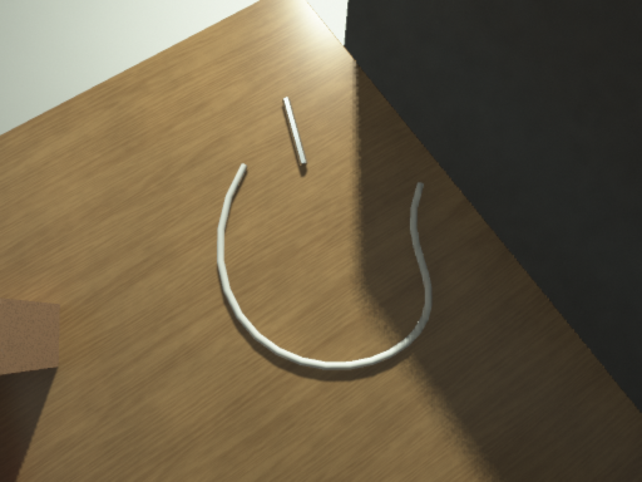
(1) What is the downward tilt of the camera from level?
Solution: Around 76°
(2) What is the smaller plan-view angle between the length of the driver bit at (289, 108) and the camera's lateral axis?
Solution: Around 75°
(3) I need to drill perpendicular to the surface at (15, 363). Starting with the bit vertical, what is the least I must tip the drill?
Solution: Around 90°
